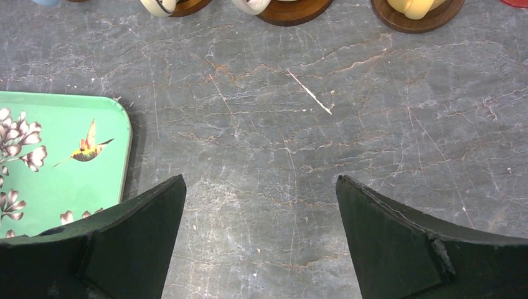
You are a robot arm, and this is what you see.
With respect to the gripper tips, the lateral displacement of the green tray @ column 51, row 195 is 9.9 inches left.
